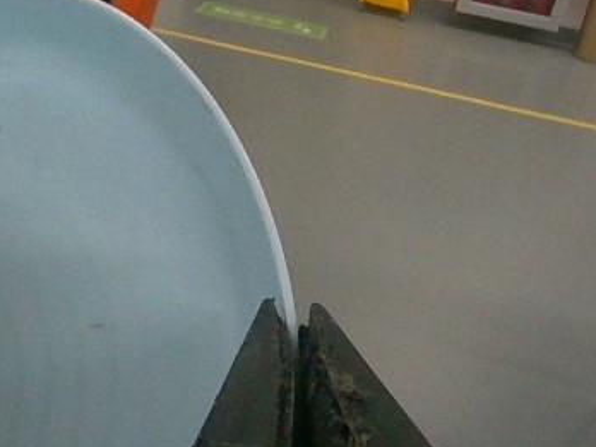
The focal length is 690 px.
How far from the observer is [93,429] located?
0.127m

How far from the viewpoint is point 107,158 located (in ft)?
0.458

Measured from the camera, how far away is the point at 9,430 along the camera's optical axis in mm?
131

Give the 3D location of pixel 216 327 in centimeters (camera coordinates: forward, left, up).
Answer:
(12.3, 1.5, -1.9)

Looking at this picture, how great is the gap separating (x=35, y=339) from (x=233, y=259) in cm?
4.5

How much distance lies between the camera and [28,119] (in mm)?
148

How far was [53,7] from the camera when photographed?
140 millimetres

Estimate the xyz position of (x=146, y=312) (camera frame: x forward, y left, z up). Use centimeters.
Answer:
(12.9, 2.9, -1.7)

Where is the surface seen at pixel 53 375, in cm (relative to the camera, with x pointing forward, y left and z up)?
(13.2, 4.8, -3.0)

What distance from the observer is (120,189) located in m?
0.137

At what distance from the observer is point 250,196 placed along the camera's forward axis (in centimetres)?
11.2

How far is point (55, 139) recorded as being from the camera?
145 mm

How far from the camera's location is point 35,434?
0.424 ft

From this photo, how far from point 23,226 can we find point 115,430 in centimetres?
4.9
